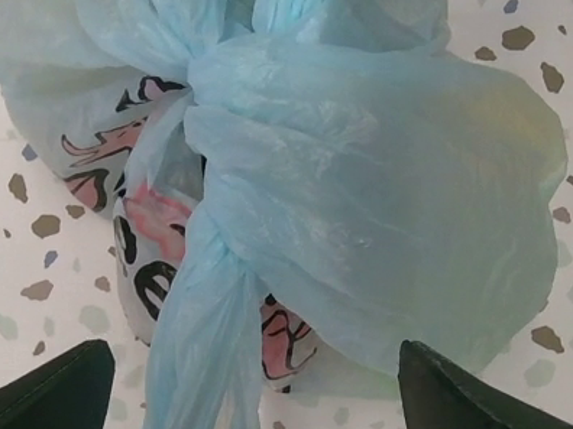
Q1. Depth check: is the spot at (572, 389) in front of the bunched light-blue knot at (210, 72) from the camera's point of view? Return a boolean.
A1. False

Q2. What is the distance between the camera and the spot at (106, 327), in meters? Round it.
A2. 0.34m

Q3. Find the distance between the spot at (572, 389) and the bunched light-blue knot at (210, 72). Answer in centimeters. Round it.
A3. 27cm

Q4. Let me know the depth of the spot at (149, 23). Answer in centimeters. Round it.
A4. 17cm

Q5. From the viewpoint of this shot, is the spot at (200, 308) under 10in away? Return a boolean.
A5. True

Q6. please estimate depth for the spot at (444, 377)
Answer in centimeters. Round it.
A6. 11cm

